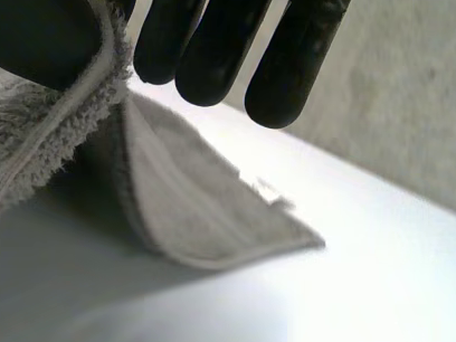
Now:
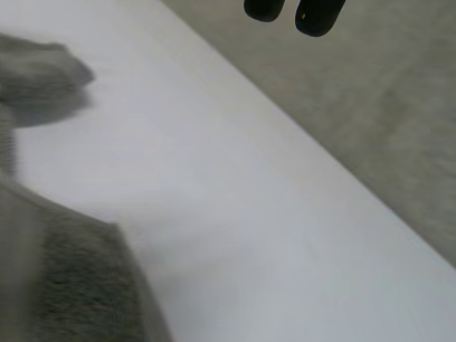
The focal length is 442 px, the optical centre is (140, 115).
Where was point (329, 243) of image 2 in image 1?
[363, 233]
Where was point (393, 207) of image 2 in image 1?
[394, 180]
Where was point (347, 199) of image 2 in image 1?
[353, 185]
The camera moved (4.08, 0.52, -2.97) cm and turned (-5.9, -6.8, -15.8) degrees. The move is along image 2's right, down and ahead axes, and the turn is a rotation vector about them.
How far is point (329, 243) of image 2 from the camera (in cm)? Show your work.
Match in image 1: (363, 233)
Lens distortion: small
Corrected for the turn = (363, 233) rotated by (5.9, 6.8, 15.8) degrees = (388, 257)
Disparity in x = 388 - 329 = 59 px
Pixels from centre = 388 - 140 = 248 px
Depth = (focal length * move right - pixels from centre * move ahead) / disparity = (442 * 4.08 - 248 * (-2.97)) / 59 = (1803.36 - (-736.56)) / 59 = 2539.92 / 59 = 43.0 cm
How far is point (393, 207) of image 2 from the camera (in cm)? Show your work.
Match in image 1: (394, 180)
Lens distortion: small
Corrected for the turn = (394, 180) rotated by (5.9, 6.8, 15.8) degrees = (439, 215)
Disparity in x = 439 - 393 = 46 px
Pixels from centre = 439 - 140 = 299 px
Depth = (focal length * move right - pixels from centre * move ahead) / disparity = (442 * 4.08 - 299 * (-2.97)) / 46 = (1803.36 - (-888.03)) / 46 = 2691.39 / 46 = 58.5 cm
